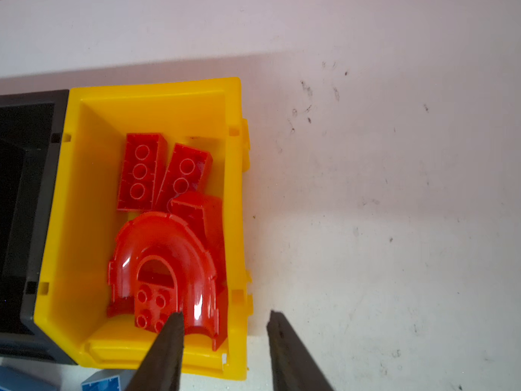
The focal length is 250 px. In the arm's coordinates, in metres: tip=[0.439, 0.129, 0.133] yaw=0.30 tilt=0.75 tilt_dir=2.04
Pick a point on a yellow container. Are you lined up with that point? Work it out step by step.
Yellow container: at (192, 111)
Where the gripper would land if lowered straight down: (232, 306)
Gap right in the image ≈ -0.028 m
Gap up in the image ≈ 0.118 m
Image right, in the arm's axes = (cos(yaw), sin(yaw)) = (cos(0.30), sin(0.30)) = (0.955, 0.296)
Image up, in the arm's axes = (-sin(yaw), cos(yaw)) = (-0.296, 0.955)
Move = gap right · image right + gap up · image up = -0.028 · (0.955, 0.296) + 0.118 · (-0.296, 0.955) = (-0.062, 0.104) m
New position = tip + move = (0.439, 0.129) + (-0.062, 0.104) = (0.377, 0.233) m
Length of the move = √((-0.062)² + 0.104²) = 0.121 m
Lined up (within 0.02 m)? 0.121 ≥ 0.02, so no
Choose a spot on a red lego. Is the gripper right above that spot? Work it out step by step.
Red lego: at (145, 151)
Where the gripper would land if lowered straight down: (232, 306)
Gap right in the image ≈ -0.081 m
Gap up in the image ≈ 0.107 m
Image right, in the arm's axes = (cos(yaw), sin(yaw)) = (cos(0.30), sin(0.30)) = (0.955, 0.296)
Image up, in the arm's axes = (-sin(yaw), cos(yaw)) = (-0.296, 0.955)
Move = gap right · image right + gap up · image up = -0.081 · (0.955, 0.296) + 0.107 · (-0.296, 0.955) = (-0.109, 0.078) m
New position = tip + move = (0.439, 0.129) + (-0.109, 0.078) = (0.330, 0.207) m
Length of the move = √((-0.109)² + 0.078²) = 0.134 m
Lined up (within 0.02 m)? 0.134 ≥ 0.02, so no
